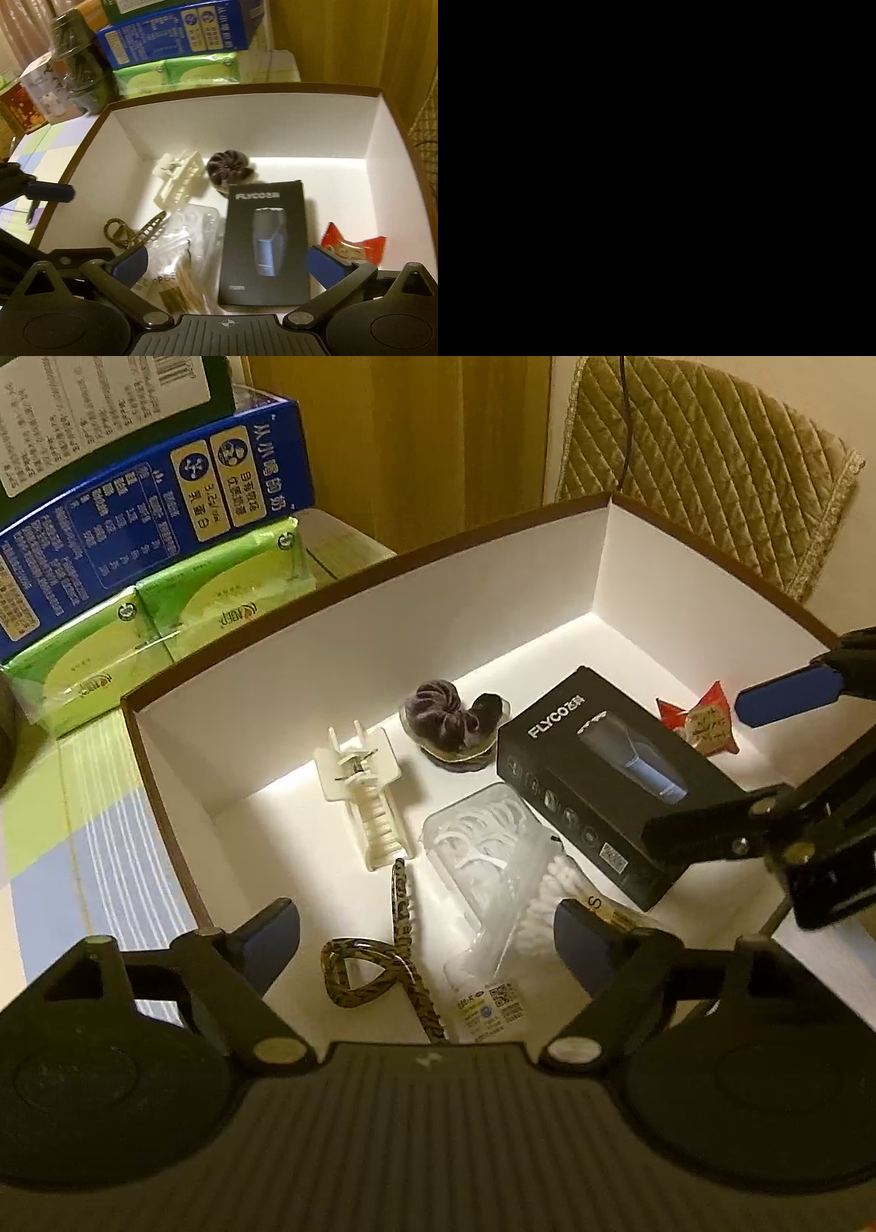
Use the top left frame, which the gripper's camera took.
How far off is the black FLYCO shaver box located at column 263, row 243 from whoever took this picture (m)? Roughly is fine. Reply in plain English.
In camera coordinates, the black FLYCO shaver box located at column 263, row 243 has a depth of 0.21 metres.
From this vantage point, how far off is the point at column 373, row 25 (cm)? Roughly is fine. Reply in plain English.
Seen from the camera, the point at column 373, row 25 lies at a depth of 41 centimetres.
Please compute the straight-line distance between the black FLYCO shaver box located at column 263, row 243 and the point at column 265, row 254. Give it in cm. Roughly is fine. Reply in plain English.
From the black FLYCO shaver box located at column 263, row 243 to the point at column 265, row 254 it is 1 centimetre.
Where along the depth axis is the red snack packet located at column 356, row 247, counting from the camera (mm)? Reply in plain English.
The distance between the lens and the red snack packet located at column 356, row 247 is 193 millimetres.
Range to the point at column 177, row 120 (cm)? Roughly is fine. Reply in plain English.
In camera coordinates, the point at column 177, row 120 has a depth of 29 centimetres.
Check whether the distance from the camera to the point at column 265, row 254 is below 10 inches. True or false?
true
